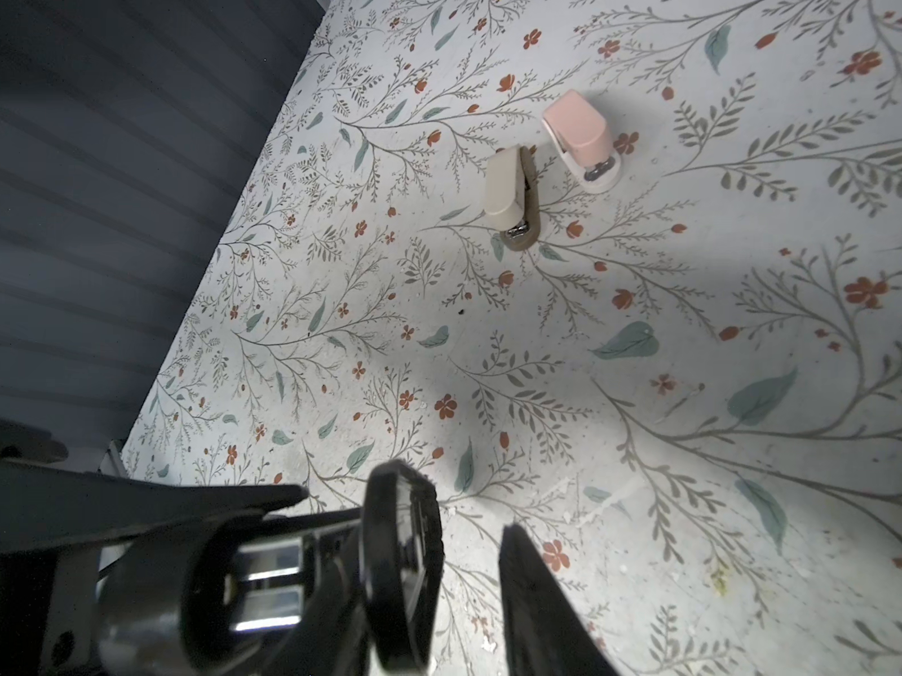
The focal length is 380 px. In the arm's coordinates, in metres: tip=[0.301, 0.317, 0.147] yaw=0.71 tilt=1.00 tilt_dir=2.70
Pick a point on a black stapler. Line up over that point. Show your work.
Black stapler: at (401, 585)
Going straight down, the gripper lands at: (437, 545)
Gap right in the image ≈ 0.012 m (measured in the arm's xy plane; from this camera angle, the point appears left of the landing spot)
Gap up in the image ≈ -0.003 m
Image right, in the arm's axes = (cos(yaw), sin(yaw)) = (cos(0.71), sin(0.71)) = (0.758, 0.652)
Image up, in the arm's axes = (-sin(yaw), cos(yaw)) = (-0.652, 0.758)
Move = gap right * image right + gap up * image up = 0.012 * (0.758, 0.652) + (-0.003) * (-0.652, 0.758) = (0.011, 0.006) m
New position = tip + move = (0.301, 0.317) + (0.011, 0.006) = (0.312, 0.323) m
Length of the move = sqrt(0.011^2 + 0.006^2) = 0.013 m
Lined up before moving (within 0.02 m)? 0.013 < 0.02, so yes
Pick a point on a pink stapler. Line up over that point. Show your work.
Pink stapler: at (580, 132)
Going straight down, the gripper lands at: (437, 545)
Gap right in the image ≈ 0.043 m
Gap up in the image ≈ 0.194 m
Image right, in the arm's axes = (cos(yaw), sin(yaw)) = (cos(0.71), sin(0.71)) = (0.758, 0.652)
Image up, in the arm's axes = (-sin(yaw), cos(yaw)) = (-0.652, 0.758)
Move = gap right * image right + gap up * image up = 0.043 * (0.758, 0.652) + 0.194 * (-0.652, 0.758) = (-0.094, 0.175) m
New position = tip + move = (0.301, 0.317) + (-0.094, 0.175) = (0.207, 0.492) m
Length of the move = sqrt((-0.094)^2 + 0.175^2) = 0.199 m
Lined up before moving (within 0.02 m)? 0.199 >= 0.02, so no
